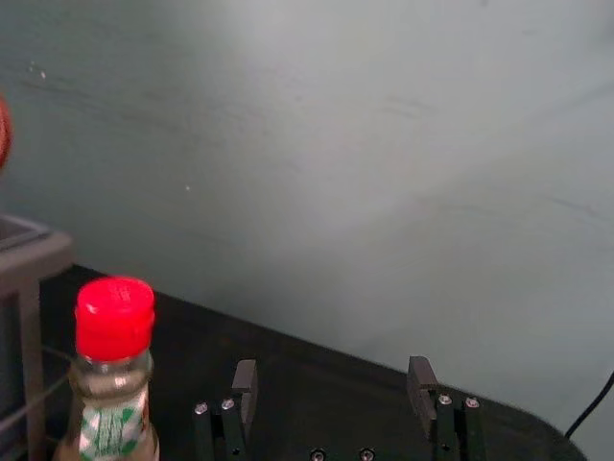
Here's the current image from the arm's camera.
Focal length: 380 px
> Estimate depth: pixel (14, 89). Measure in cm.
74.1 cm
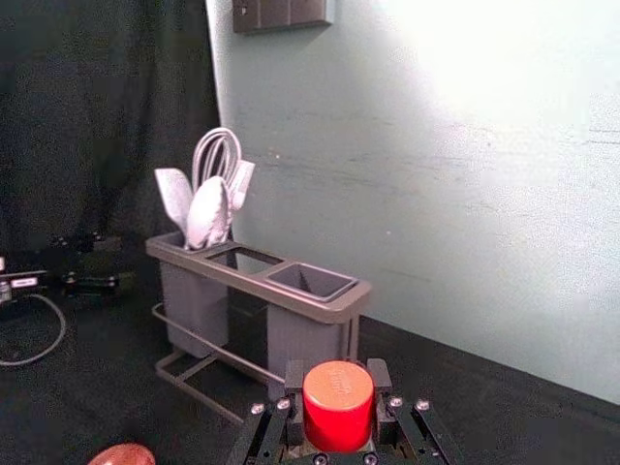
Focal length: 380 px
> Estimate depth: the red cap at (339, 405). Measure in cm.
13.4 cm
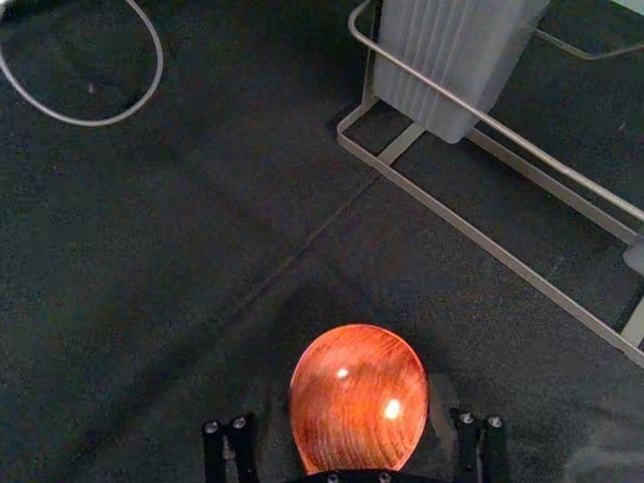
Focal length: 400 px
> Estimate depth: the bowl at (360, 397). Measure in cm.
17.1 cm
